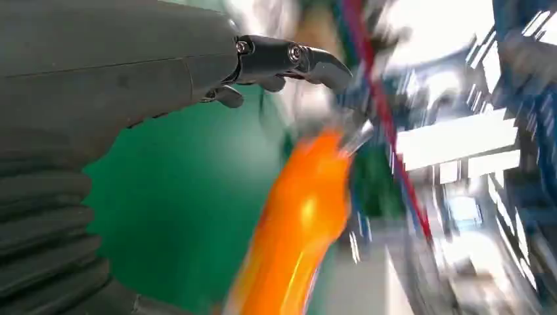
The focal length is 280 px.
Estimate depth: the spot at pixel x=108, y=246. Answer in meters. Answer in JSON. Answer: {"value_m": 0.301}
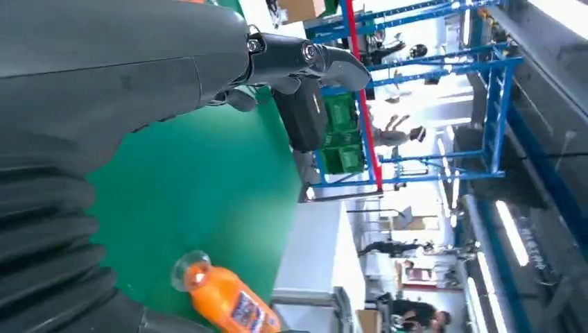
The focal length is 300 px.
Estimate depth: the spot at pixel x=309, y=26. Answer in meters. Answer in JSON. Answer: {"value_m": 2.720}
